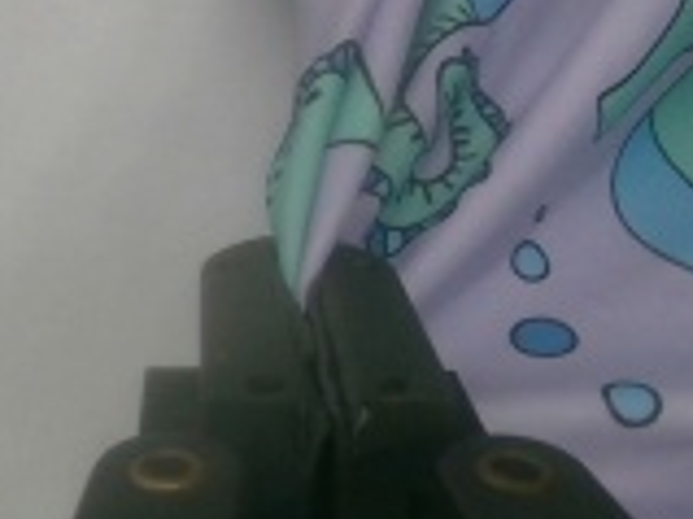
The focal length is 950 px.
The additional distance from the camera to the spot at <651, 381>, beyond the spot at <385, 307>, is 0.04 m.
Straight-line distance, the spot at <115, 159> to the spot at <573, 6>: 0.08 m.
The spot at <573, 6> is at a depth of 0.16 m.
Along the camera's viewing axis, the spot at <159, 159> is 0.16 m out.
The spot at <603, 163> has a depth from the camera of 0.16 m.
